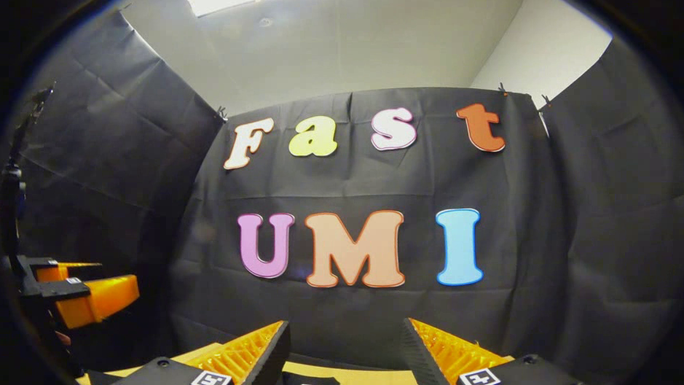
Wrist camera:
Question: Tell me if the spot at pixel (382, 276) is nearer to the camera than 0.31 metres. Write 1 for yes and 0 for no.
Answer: 0

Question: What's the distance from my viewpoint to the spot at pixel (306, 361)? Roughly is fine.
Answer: 67 centimetres

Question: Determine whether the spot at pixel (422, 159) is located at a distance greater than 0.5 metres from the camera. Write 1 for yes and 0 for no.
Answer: 1

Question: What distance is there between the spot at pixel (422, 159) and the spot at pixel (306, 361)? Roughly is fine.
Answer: 95 centimetres

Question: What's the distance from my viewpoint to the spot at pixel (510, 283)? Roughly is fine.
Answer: 60 centimetres

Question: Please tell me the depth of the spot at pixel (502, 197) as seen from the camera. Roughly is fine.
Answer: 71 centimetres

